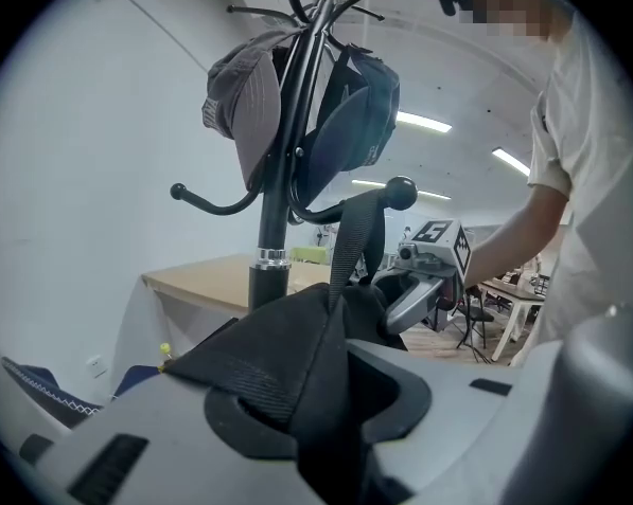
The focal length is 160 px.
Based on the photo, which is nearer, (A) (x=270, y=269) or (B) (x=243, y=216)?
(A) (x=270, y=269)

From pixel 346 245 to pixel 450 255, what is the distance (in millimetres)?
162

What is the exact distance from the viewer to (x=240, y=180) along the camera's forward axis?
1.448m

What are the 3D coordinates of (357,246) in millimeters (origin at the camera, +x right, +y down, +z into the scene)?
(30, -5, 113)

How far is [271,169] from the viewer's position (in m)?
0.161

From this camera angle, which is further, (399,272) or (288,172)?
(399,272)

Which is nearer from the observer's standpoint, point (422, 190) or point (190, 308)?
point (190, 308)

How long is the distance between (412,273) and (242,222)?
68.18 inches

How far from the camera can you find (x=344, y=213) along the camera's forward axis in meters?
0.119

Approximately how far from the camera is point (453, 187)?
4.282m

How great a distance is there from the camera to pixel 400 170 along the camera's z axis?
4620 millimetres

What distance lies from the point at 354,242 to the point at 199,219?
1.288 metres

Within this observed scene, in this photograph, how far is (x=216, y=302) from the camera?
50.3 centimetres

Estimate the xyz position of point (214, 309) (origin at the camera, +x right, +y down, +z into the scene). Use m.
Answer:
(-0.373, 0.210, 0.505)

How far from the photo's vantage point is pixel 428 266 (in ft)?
0.636

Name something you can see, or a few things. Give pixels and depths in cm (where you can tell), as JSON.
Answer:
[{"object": "grey cap", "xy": [240, 102]}, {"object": "ball-tipped hook", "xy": [401, 190], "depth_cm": 9.4}]

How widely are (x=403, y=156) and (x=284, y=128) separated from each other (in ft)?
17.571

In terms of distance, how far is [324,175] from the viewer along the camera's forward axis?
0.150 metres
